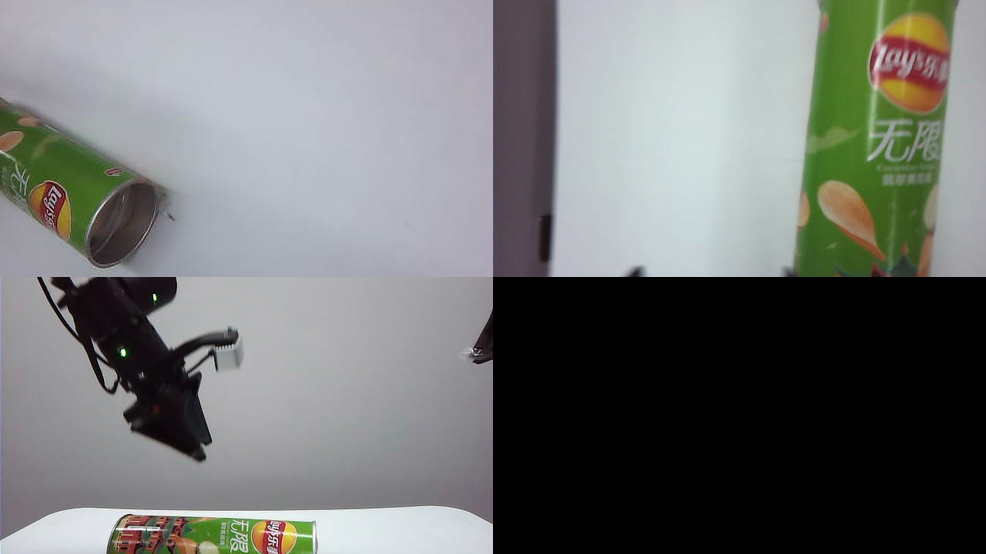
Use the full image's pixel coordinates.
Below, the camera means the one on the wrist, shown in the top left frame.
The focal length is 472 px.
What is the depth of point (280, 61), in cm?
38.3
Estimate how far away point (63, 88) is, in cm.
44.8
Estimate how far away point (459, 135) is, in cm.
32.0
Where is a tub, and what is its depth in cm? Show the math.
Pixel: (32, 173)
Endpoints: (15, 204), (61, 130)
Span in pixels = √((61 - 15)² + (204 - 130)²) = 87 px
Real span ≈ 6.2 cm
Distance from the camera = focal length · real span / span in pixels = 472 · 6.2 / 87 = 33.6 cm
